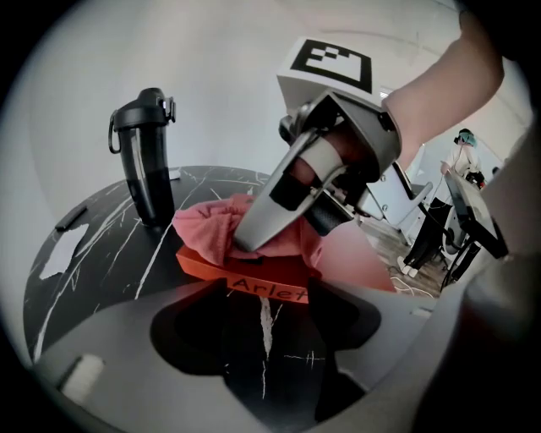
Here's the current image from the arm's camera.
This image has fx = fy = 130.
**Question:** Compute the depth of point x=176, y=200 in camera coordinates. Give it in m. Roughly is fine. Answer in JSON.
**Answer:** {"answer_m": 0.26}

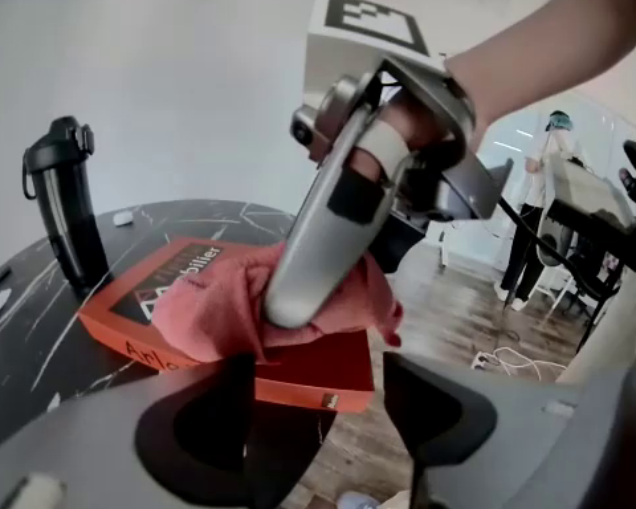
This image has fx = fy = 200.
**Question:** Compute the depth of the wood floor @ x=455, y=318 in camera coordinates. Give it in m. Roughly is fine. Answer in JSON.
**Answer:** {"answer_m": 1.16}

